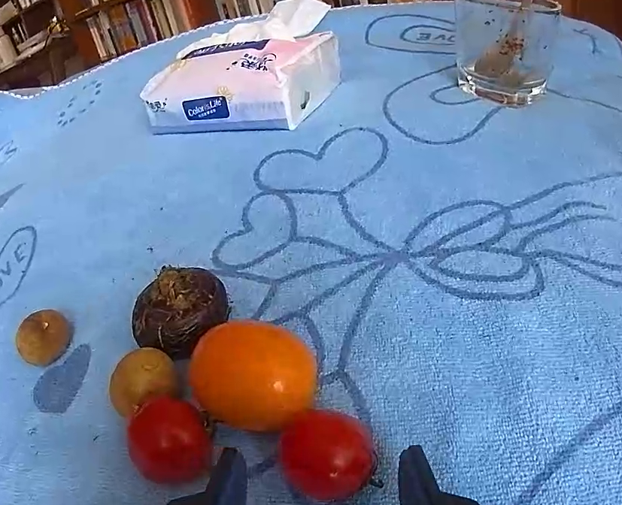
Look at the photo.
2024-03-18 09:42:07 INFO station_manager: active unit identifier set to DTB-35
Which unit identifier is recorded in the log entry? DTB-35
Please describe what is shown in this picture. Several small round fruits or vegetables in red, orange, tan and dark brown lie on a blue patterned cloth in front of a gripper, with a tissue pack, a glass and shelves of books farther back.
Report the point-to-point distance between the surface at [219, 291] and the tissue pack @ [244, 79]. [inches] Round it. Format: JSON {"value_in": 7}
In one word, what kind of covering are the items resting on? Cloth
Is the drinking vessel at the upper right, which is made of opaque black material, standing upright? The vessel is standing upright, but it is transparent rather than opaque black.
